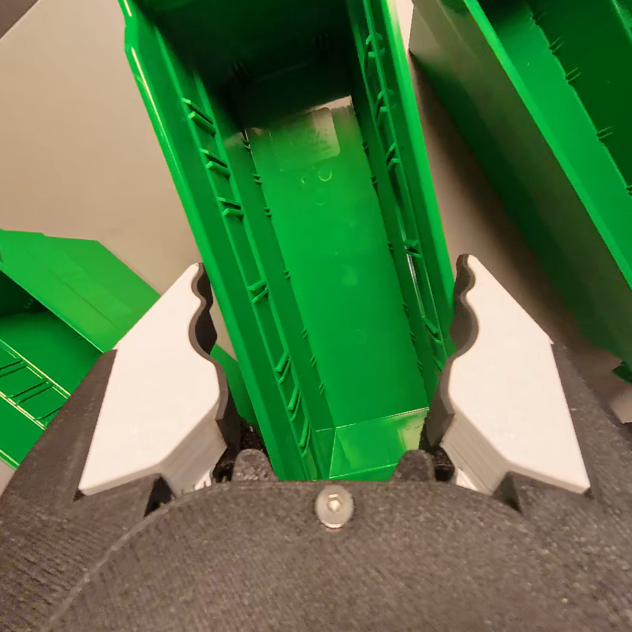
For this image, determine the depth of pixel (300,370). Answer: 19cm
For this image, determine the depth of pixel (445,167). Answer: 23cm
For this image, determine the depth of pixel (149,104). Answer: 11cm
